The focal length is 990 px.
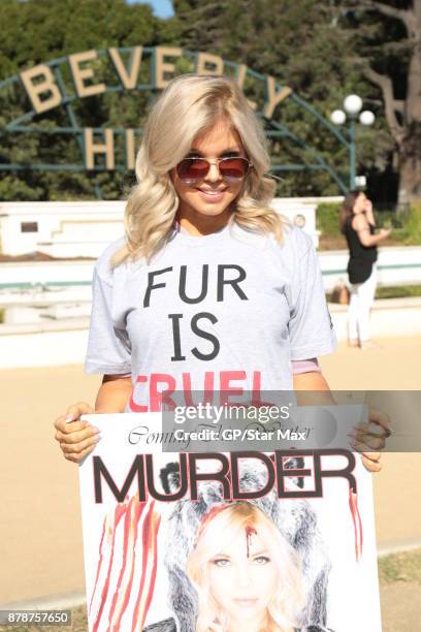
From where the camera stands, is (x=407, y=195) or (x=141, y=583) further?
(x=407, y=195)

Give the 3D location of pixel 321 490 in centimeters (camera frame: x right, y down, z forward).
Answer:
(25, 40, 227)

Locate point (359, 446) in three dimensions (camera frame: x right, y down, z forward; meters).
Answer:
(0.34, 0.30, 2.25)

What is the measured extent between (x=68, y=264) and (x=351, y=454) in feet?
41.7

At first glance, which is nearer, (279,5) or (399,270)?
(399,270)

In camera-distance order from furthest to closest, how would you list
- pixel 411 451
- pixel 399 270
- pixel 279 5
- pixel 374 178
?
pixel 374 178 > pixel 279 5 > pixel 399 270 > pixel 411 451

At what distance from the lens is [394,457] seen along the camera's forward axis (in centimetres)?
657

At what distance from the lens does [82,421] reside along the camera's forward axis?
7.52 feet

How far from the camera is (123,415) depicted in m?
2.29

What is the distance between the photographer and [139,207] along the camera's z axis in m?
2.52

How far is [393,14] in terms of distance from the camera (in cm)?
4062

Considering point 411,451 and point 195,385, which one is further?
point 411,451

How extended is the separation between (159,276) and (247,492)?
561 mm

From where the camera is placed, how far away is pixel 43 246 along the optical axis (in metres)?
22.8

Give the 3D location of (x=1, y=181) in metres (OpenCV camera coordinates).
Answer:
(-7.13, -4.59, 33.81)

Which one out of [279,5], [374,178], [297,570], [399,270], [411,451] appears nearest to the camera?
[297,570]

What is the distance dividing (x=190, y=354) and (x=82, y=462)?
36cm

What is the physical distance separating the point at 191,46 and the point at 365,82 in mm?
7939

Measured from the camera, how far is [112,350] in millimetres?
2549

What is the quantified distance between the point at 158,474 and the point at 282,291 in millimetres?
528

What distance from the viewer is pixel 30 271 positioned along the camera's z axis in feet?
47.9

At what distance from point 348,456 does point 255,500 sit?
236mm

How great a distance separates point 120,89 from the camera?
25266mm
